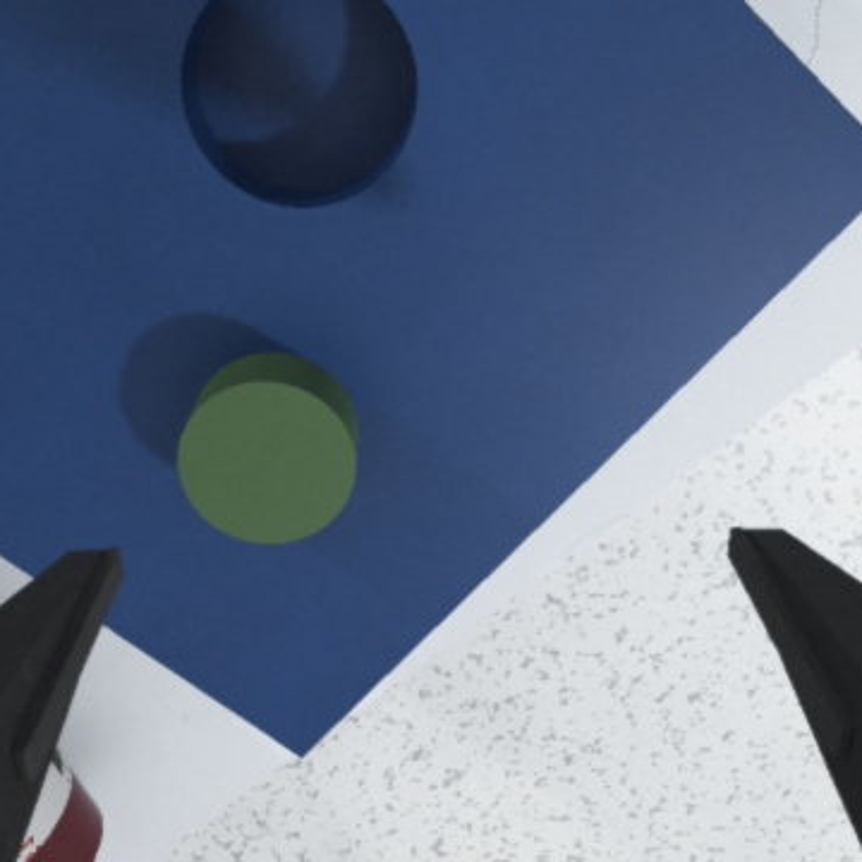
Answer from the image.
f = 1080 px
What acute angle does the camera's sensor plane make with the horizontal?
Approx. 23°.
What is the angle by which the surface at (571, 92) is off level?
Approx. 0°.
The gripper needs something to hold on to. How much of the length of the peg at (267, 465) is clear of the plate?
Approx. 0.015 m.
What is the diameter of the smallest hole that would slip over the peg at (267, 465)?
Approx. 0.030 m.
